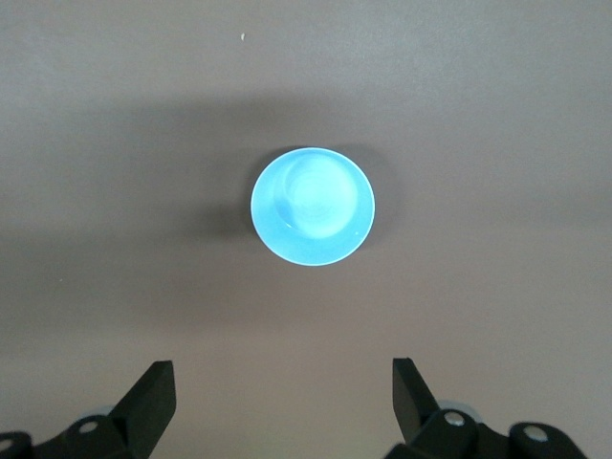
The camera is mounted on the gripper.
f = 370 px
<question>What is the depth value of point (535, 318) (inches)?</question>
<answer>17.0</answer>
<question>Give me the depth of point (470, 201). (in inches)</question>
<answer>15.2</answer>
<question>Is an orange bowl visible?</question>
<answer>no</answer>
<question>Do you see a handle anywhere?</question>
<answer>no</answer>
